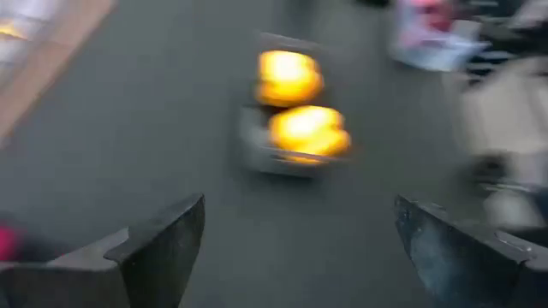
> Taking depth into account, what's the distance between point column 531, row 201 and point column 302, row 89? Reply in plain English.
~0.436 m
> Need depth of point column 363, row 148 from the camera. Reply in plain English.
Around 0.458 m.
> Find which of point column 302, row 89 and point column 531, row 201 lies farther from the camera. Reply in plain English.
That's point column 531, row 201.
